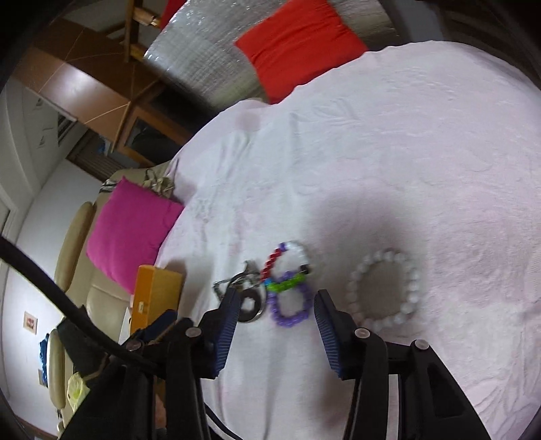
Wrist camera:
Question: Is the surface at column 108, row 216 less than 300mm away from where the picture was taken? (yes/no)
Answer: no

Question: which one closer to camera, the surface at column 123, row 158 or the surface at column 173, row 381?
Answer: surface at column 173, row 381

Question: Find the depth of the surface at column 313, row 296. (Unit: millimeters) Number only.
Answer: 191

